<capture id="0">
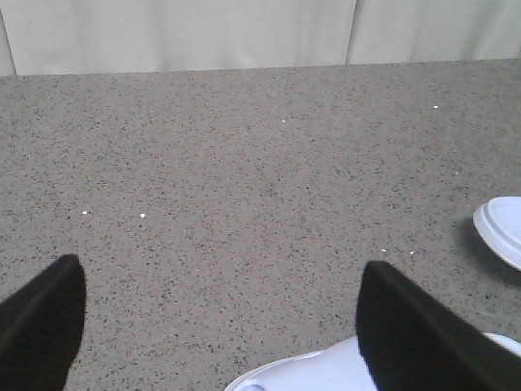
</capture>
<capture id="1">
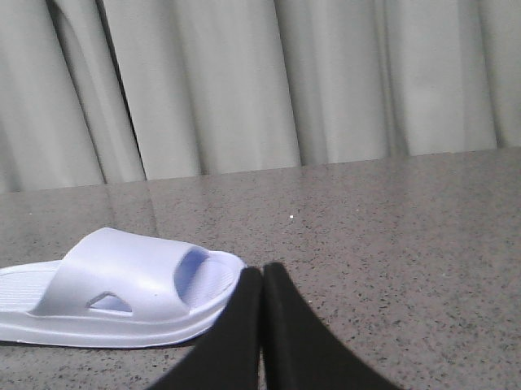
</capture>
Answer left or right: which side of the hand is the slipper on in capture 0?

right

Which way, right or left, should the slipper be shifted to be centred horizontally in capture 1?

right

